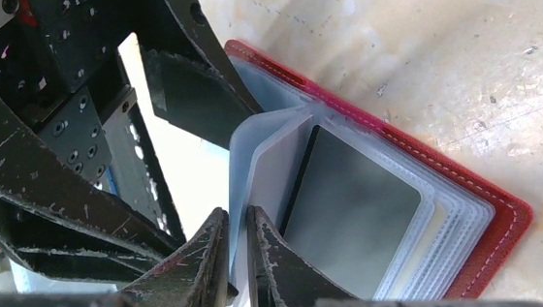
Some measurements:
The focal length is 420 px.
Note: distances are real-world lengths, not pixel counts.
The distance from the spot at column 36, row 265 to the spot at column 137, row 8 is 4.2 in.
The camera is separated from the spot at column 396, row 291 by 6.0 in.
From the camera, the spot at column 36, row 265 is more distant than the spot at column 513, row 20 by 0.9 in.
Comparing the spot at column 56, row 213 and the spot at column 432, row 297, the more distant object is the spot at column 432, row 297.
